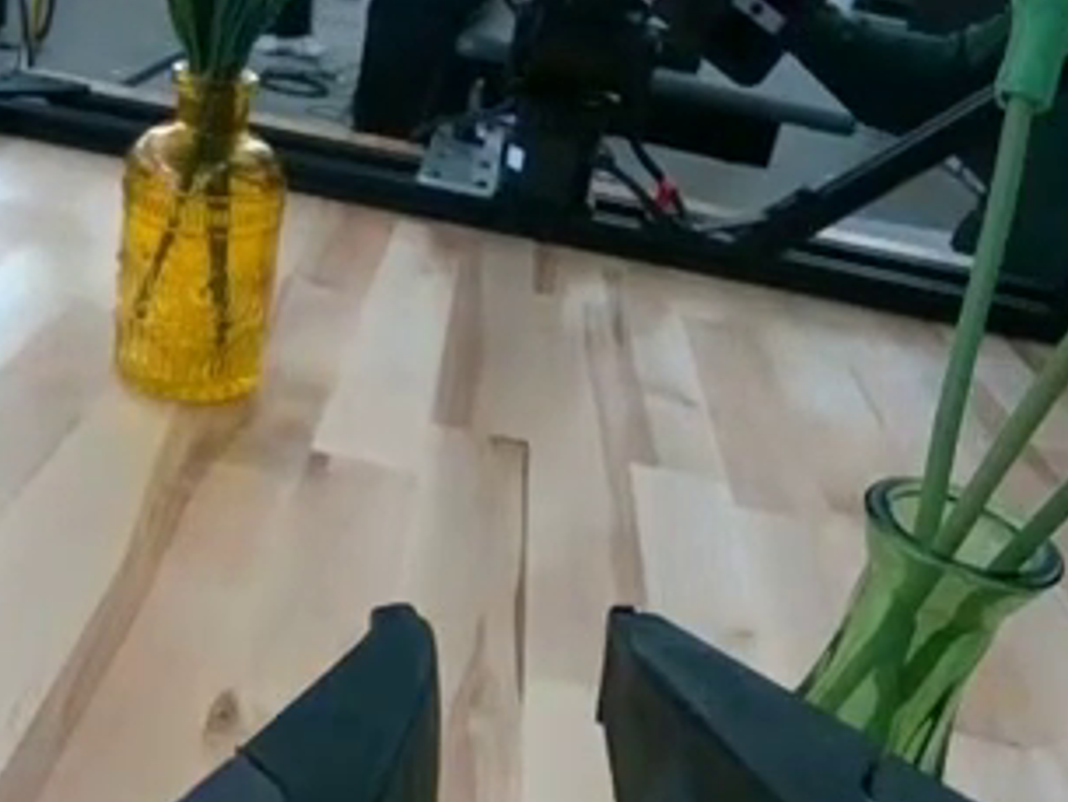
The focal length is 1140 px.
How long is the vase at (201, 180) please? In centimeters, please. Tell me briefly. The object referred to as the vase at (201, 180) is roughly 12.5 centimeters long.
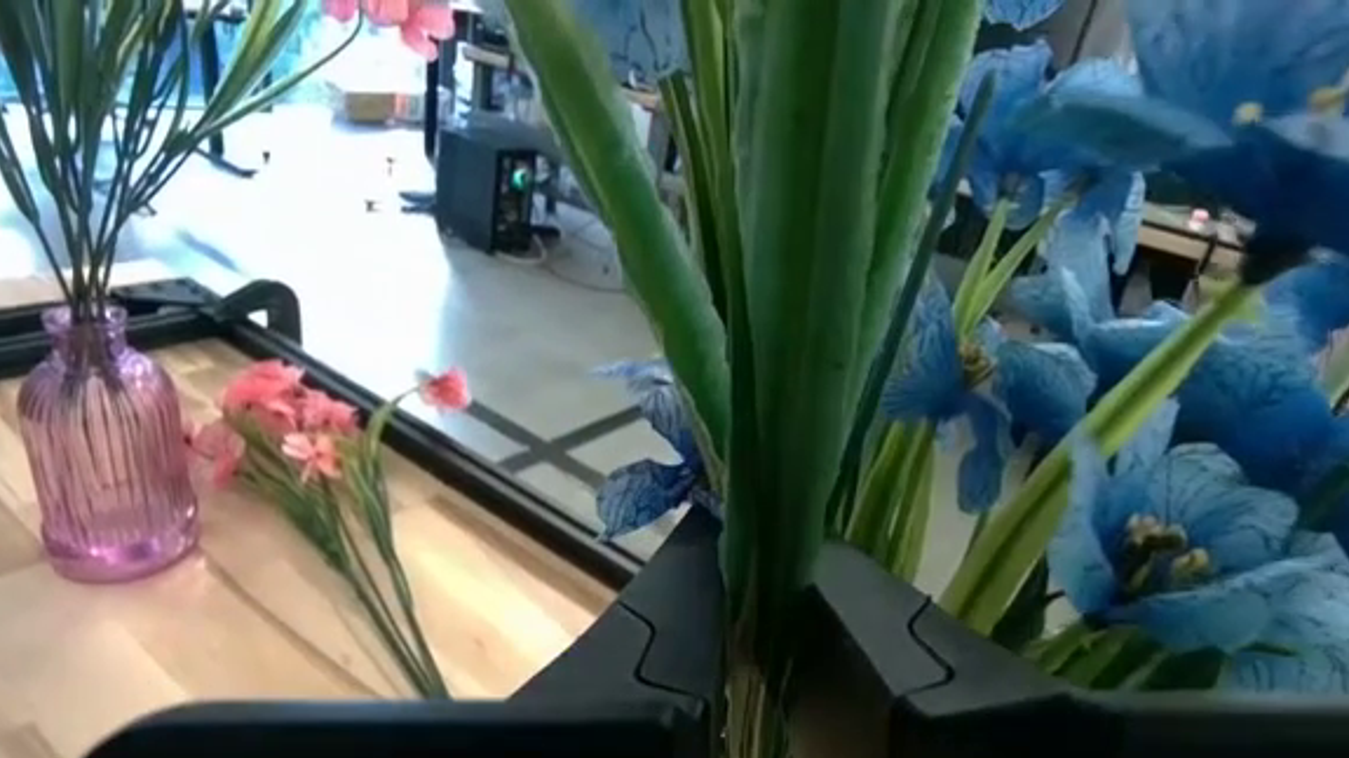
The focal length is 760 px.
How long is the pink vase please? In centimeters, please. Tell me briefly. The object referred to as the pink vase is roughly 12.5 centimeters long.
